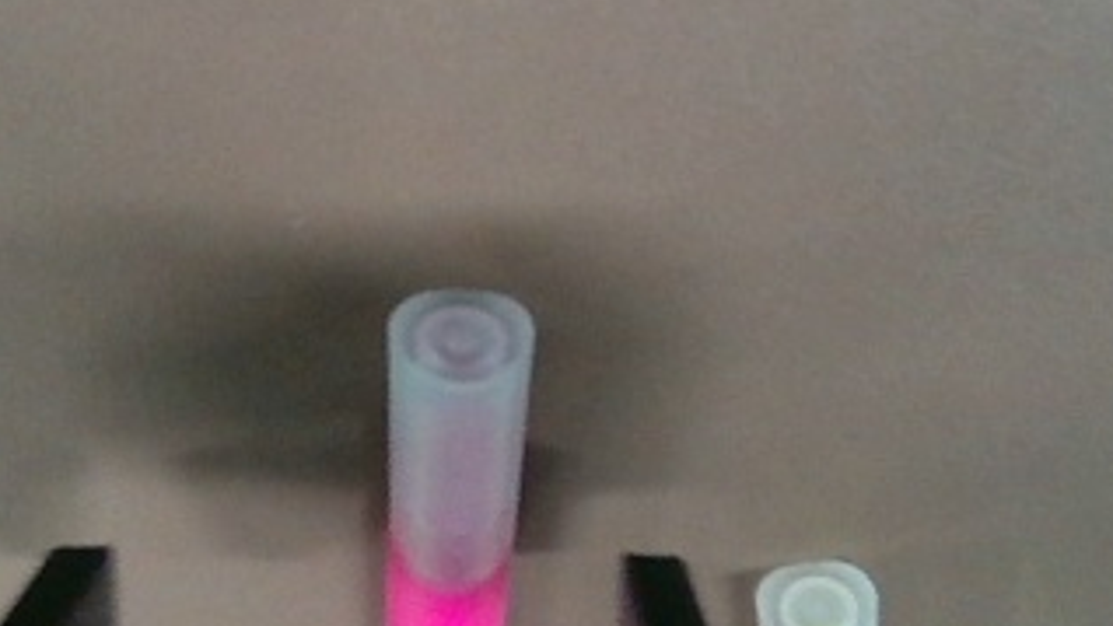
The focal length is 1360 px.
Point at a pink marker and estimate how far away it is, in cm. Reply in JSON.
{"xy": [456, 340], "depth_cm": 14.6}
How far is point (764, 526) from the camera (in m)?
0.17
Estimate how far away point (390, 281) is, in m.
0.15
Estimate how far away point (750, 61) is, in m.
0.13
